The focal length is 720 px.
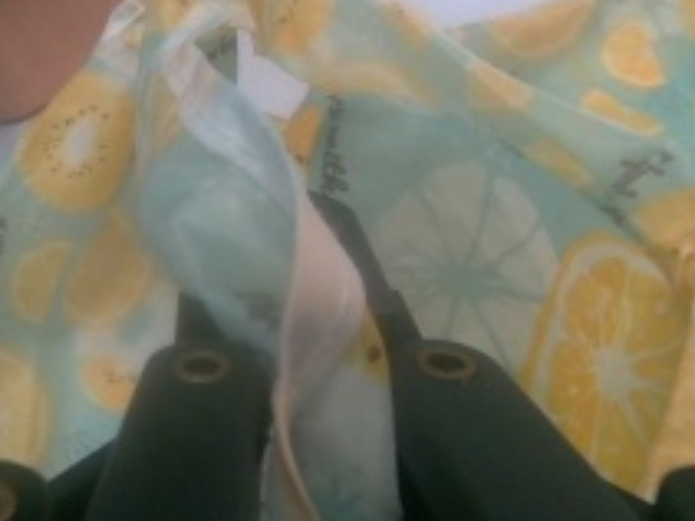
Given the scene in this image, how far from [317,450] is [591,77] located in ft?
0.837

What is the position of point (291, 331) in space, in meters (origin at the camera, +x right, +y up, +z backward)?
(-0.007, -0.008, -0.081)

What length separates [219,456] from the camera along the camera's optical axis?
0.062m

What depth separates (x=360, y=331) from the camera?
0.083m

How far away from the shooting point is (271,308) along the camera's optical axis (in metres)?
0.085

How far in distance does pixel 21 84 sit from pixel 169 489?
33.4 cm

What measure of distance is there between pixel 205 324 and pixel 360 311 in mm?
18

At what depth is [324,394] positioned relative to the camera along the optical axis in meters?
0.077

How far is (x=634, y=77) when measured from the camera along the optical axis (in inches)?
11.40

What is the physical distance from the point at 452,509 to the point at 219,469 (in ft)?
0.062

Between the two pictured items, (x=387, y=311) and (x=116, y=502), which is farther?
(x=387, y=311)

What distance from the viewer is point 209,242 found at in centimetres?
8.9

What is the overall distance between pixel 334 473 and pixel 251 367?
0.013m

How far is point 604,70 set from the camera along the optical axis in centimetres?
29.2

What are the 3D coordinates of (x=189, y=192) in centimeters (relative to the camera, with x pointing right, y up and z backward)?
(-2.1, 0.9, -9.2)

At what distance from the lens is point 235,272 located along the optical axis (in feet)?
0.288

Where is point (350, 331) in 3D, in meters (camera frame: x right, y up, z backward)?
(0.000, -0.008, -0.082)

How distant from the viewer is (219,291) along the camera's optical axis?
8.7 cm
